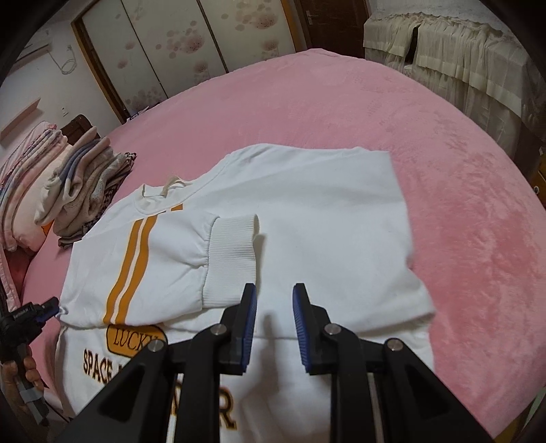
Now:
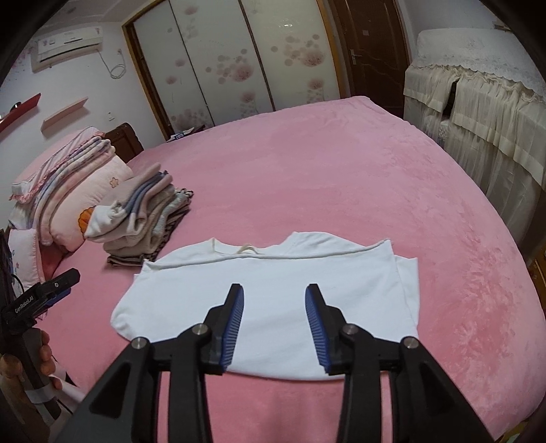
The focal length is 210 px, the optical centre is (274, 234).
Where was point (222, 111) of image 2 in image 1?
[176, 85]
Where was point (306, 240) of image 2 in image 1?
[240, 157]
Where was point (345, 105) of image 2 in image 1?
[299, 55]
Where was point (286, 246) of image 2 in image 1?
[217, 169]
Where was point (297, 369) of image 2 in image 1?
hidden
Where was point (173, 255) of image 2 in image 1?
[107, 213]
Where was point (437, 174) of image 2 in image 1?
[401, 90]
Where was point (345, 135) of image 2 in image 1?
[295, 73]
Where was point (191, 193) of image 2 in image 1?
[134, 155]
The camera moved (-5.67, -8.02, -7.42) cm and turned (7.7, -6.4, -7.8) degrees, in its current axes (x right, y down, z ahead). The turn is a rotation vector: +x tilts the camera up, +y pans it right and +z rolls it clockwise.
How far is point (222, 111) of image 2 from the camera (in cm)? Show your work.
Match in image 1: (176, 85)
Lens distortion: too large to triangulate
Depth by eye ≈ 196.1 cm
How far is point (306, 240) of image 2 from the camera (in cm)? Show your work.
Match in image 1: (240, 157)
Lens distortion: too large to triangulate
Depth by eye ≈ 35.3 cm
